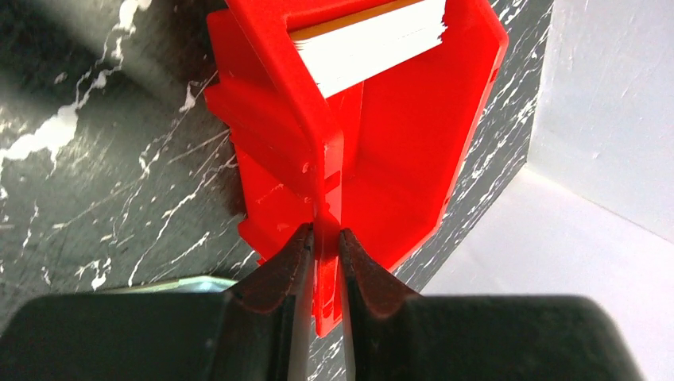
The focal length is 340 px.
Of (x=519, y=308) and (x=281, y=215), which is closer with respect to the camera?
(x=519, y=308)

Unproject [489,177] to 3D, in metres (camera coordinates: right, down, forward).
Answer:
(0.274, -0.028, 0.591)

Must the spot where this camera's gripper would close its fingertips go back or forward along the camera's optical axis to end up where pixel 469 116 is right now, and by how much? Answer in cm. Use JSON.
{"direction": "forward", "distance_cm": 3.5}

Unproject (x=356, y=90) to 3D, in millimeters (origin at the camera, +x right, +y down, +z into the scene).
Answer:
(17, -67, 223)

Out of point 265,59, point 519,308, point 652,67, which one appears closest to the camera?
point 519,308

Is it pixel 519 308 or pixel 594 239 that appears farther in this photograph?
pixel 594 239

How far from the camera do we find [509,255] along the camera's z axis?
0.72 meters

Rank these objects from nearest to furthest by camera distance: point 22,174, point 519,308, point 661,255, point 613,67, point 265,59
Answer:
point 519,308 → point 265,59 → point 22,174 → point 613,67 → point 661,255

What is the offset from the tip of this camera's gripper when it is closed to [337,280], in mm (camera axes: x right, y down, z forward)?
(6, 24, 15)

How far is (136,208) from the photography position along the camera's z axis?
0.546 feet

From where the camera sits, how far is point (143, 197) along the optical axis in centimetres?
16.5

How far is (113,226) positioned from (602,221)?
0.82 m

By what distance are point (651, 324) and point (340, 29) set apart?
777 mm

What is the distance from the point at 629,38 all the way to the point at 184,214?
1.500 ft

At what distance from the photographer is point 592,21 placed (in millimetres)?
363

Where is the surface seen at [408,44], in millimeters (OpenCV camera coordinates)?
(32, -62, 141)

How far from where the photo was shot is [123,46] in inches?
4.94

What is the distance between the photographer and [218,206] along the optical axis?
203 mm

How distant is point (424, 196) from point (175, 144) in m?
0.16

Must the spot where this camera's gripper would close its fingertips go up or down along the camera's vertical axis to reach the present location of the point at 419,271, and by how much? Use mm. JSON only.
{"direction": "down", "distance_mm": 123}

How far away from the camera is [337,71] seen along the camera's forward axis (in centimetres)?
12.1

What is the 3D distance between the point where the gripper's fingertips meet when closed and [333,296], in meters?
0.04

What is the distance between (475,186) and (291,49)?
1.733 feet

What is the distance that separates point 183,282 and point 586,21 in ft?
1.54

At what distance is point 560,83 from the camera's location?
0.47 meters

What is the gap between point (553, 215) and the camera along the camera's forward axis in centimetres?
70.8

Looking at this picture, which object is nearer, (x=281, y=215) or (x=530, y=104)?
(x=281, y=215)
